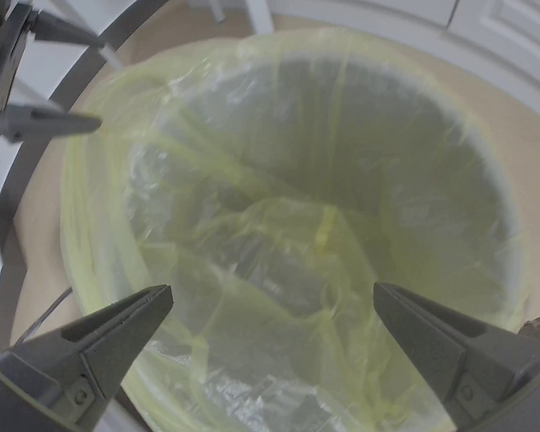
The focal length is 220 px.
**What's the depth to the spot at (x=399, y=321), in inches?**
~3.0 inches.

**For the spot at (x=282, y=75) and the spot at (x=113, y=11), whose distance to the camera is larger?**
The spot at (x=113, y=11).

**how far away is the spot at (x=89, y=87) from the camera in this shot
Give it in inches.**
~22.7 inches.

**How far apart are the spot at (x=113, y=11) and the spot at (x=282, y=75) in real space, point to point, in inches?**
~36.4 inches.

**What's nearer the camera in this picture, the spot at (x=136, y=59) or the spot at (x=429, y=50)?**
The spot at (x=429, y=50).

